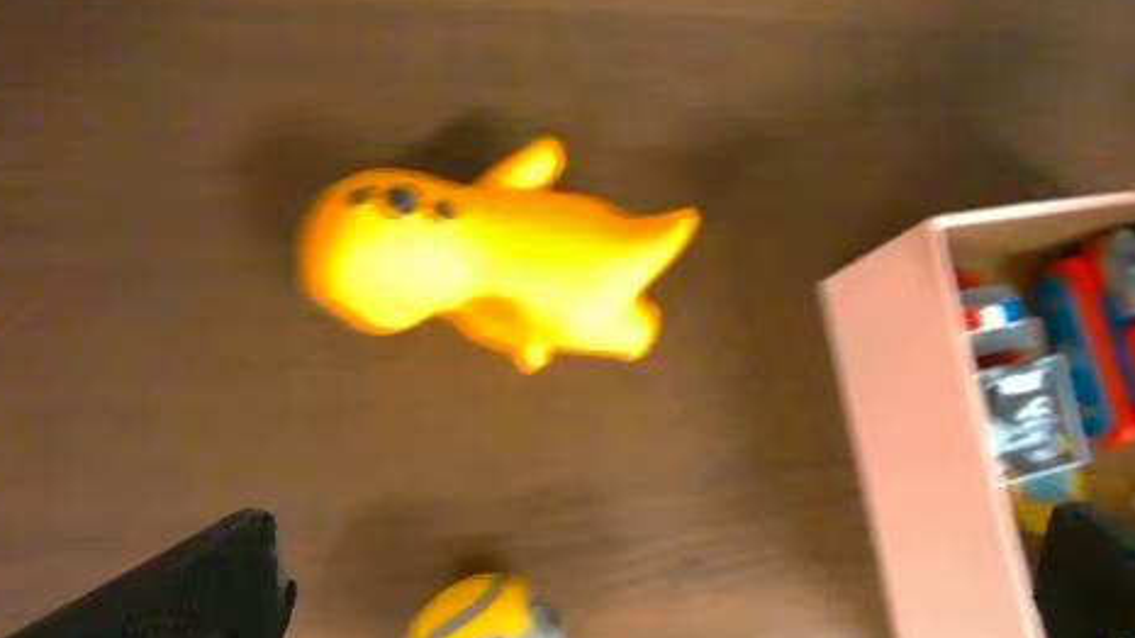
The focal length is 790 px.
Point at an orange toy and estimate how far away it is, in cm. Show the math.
Pixel: (512, 256)
Edge pixels: (320, 200), (648, 283)
Size in pixels = sqrt((648 - 320)**2 + (283 - 200)**2) = 338 px
Real size ~ 12.4 cm
Depth = focal length * real size / size in pixels = 790 * 12.4 / 338 = 29.0 cm
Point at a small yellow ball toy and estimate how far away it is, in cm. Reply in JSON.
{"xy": [485, 636], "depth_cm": 27.1}
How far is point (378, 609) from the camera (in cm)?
31.3
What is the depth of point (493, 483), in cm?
33.4
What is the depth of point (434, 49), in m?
0.38
